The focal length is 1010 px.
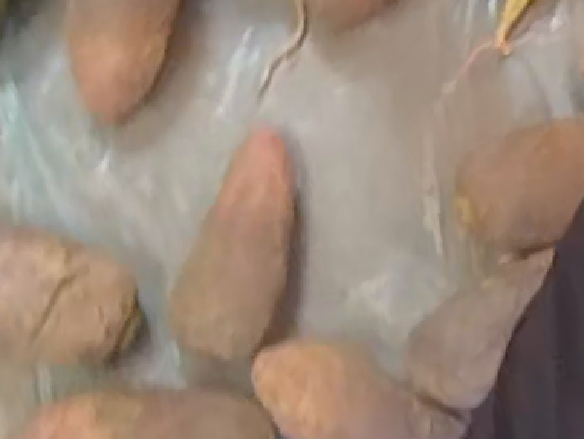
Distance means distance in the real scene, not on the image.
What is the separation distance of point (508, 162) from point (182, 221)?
0.22 m

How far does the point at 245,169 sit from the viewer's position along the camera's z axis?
0.66 metres

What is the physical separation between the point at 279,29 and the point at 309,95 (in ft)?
0.17

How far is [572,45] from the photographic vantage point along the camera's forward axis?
0.74 metres

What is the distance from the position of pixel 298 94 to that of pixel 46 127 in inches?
7.00

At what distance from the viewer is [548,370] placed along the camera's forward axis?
310mm

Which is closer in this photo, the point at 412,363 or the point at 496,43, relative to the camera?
the point at 412,363

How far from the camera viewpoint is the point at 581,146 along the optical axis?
2.084ft

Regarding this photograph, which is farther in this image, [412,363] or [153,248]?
[153,248]

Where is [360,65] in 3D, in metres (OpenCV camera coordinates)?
(0.049, -0.108, 0.731)

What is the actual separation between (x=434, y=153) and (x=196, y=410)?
255mm

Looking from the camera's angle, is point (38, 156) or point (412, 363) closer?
point (412, 363)

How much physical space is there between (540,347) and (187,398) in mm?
322

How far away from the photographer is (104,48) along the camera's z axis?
665mm

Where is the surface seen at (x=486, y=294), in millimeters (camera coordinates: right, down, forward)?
(121, 47, 621)

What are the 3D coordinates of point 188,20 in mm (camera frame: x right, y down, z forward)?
(-74, -141, 740)

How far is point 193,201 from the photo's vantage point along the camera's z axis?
699mm

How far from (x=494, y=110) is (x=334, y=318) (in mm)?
188

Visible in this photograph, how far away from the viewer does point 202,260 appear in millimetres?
636

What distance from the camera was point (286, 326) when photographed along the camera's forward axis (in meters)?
0.68

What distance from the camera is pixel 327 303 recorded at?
0.69 metres
